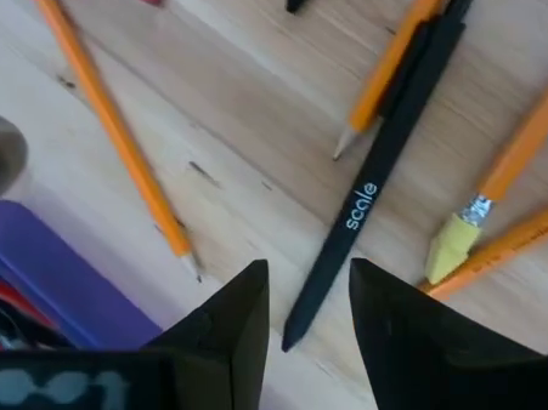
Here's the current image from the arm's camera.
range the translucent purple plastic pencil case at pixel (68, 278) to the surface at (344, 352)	12.8cm
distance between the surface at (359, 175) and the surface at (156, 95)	9.0cm
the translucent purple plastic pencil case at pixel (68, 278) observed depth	18.0cm
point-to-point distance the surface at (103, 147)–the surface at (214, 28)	7.6cm
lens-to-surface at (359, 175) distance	13.9cm
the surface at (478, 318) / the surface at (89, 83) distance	18.1cm
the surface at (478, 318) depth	14.1cm
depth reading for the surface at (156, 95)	16.4cm
